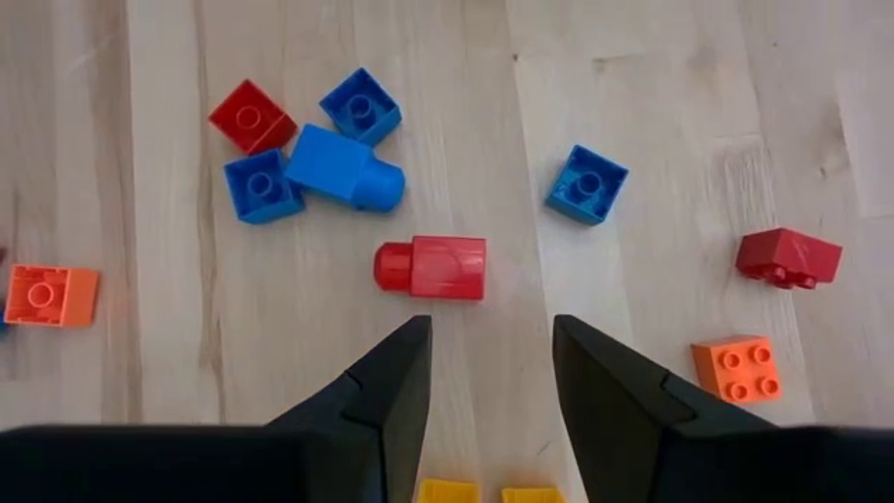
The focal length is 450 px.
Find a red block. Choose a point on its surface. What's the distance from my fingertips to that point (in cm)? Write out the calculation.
Where the fingertips would meet: pixel (492, 330), depth: about 10.9 cm
Red block: pixel (433, 266), depth: about 23.0 cm
Ahead = object depth - fingertip depth = 23.0 - 10.9 = 12.1 cm
Right of the fingertips: about -1.8 cm
Down from the fingertips: about -1.2 cm
Total distance = sqrt(ahead^2 + right^2 + down^2) = sqrt(12.1^2 + (-1.8)^2 + (-1.2)^2) = 12.3 cm
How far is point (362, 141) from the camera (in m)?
0.25
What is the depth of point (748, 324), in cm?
25.4
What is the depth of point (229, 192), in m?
0.27
